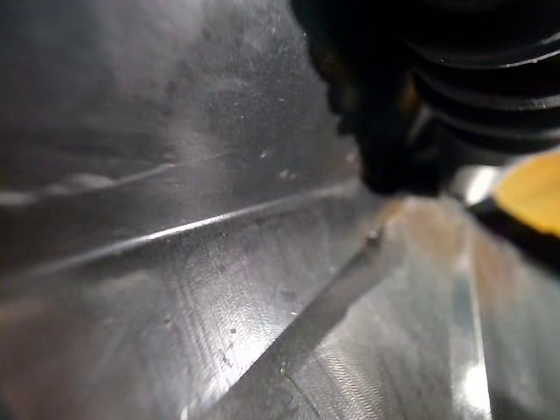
Range to point (120, 150)? Report lengths in millimetres. Number only.
=> 62
Given 40 mm, is point (145, 151) nearer the camera than that?
=> no
How far is point (143, 290) to point (111, 318)? Report lengths in millimetres. Number only.
=> 8
Give me the depth of point (111, 318). Report lengths in millimetres. Number only.
=> 61
